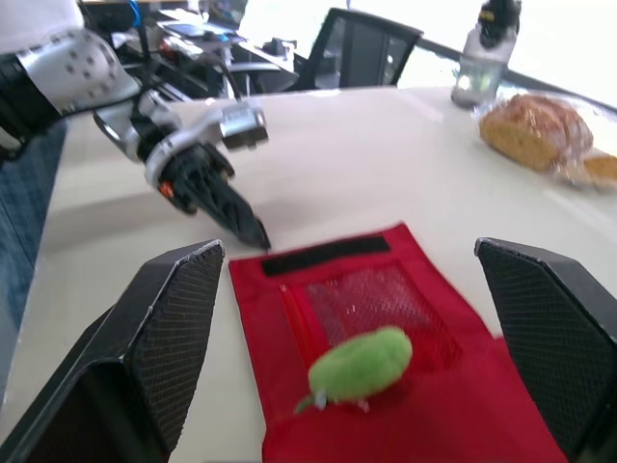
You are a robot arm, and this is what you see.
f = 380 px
how far away is the spot at (598, 370) from the camera in this shot
a. 1.2 cm
b. 13.2 cm
c. 6.0 cm
d. 2.7 cm
c

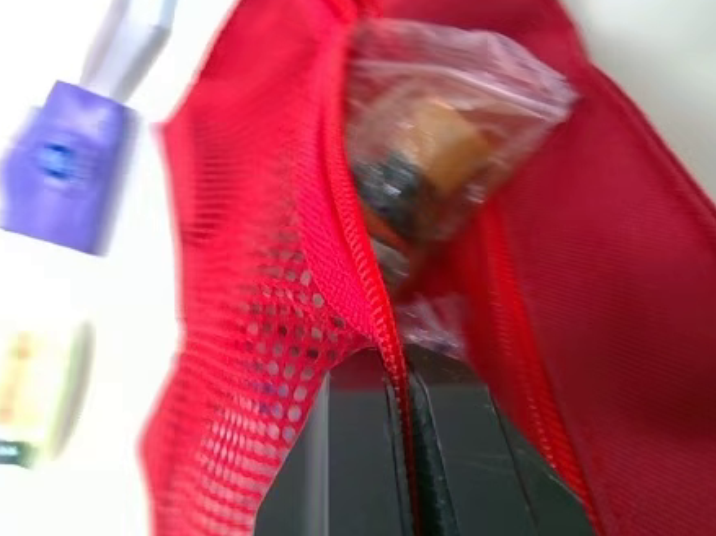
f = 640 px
how far away is the spot at (39, 448) from the camera in this shot
a. 21.0 cm
b. 79.4 cm
c. 154.5 cm
d. 40.8 cm
d

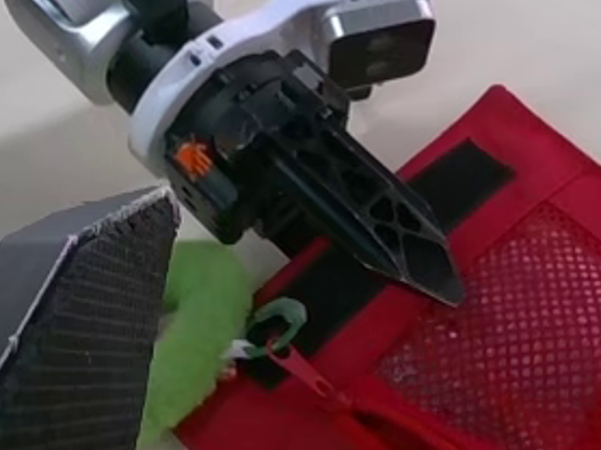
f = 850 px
how far away is the spot at (346, 20) from the camera in this shot
a. 49.8 cm
b. 29.4 cm
b

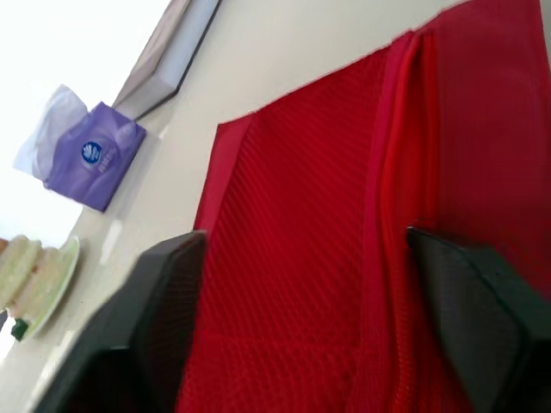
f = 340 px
how far away is the spot at (423, 194) from the camera in this shot
a. 19.2 cm
b. 10.3 cm
b

